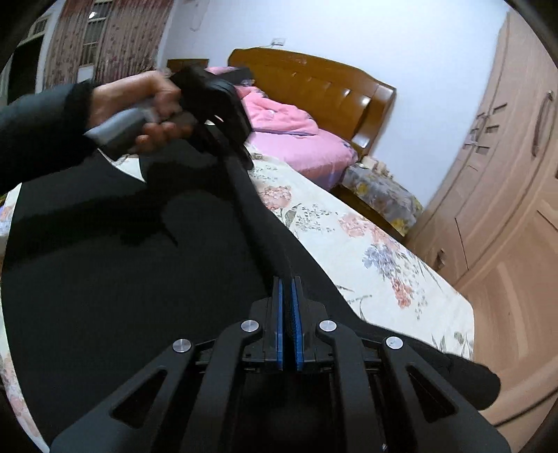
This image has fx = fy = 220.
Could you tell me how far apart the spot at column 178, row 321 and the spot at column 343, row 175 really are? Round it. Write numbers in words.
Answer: four feet
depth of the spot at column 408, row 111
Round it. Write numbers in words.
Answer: four feet
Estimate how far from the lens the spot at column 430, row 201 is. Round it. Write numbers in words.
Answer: four feet
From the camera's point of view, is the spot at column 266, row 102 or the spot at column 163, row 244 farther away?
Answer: the spot at column 266, row 102
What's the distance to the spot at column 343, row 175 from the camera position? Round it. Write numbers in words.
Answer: four feet
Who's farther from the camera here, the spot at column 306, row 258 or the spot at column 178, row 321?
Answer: the spot at column 306, row 258
